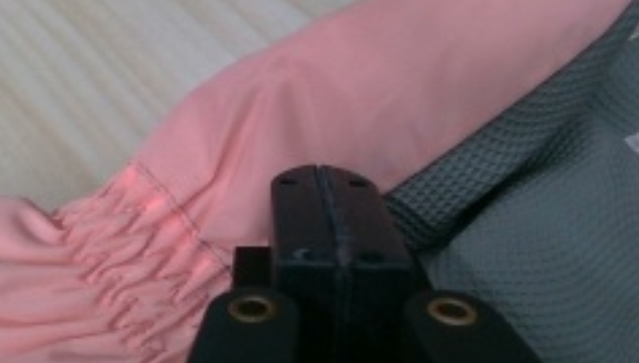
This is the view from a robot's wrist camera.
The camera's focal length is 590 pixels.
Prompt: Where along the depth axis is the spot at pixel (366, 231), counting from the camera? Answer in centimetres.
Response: Its depth is about 8.2 centimetres.

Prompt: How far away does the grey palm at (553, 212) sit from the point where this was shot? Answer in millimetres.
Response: It's about 110 millimetres away.

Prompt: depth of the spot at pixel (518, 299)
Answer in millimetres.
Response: Approximately 104 millimetres.

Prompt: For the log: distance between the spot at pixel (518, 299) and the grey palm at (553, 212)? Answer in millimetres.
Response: I get 18 millimetres.

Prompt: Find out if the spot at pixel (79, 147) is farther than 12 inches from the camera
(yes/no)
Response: No.

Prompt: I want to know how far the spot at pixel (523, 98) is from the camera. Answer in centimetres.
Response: I'd say 8.7 centimetres.

